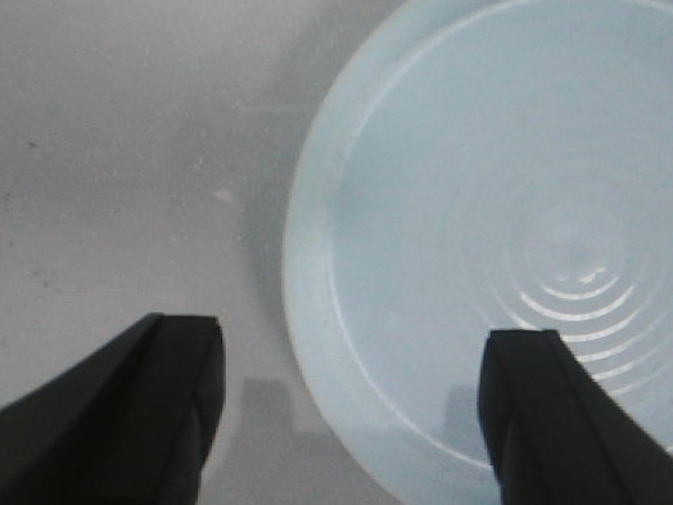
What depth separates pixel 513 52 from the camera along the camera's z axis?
0.633 feet

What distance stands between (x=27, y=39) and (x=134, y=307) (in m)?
0.086

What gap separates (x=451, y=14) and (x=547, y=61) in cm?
3.4

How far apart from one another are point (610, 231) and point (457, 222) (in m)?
0.050

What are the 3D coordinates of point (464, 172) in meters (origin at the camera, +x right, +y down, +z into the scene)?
(0.041, -0.025, 0.198)

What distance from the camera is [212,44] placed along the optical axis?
7.50 inches

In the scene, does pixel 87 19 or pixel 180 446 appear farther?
pixel 87 19

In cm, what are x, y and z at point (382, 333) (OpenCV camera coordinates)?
(1.5, 2.6, 20.6)

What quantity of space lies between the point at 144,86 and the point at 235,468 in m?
0.125

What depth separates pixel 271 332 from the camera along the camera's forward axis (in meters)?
0.205

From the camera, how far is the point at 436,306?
0.672 feet

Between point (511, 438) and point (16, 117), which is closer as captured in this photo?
point (511, 438)

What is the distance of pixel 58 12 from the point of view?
18.8 centimetres

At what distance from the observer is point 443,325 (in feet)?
0.676

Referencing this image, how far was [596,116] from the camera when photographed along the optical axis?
7.72 inches

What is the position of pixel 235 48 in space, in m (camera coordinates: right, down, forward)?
(-0.031, -0.062, 0.191)

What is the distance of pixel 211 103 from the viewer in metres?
0.193

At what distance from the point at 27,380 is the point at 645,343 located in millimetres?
200

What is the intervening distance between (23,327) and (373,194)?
0.381 ft

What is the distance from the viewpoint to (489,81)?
19.4 cm
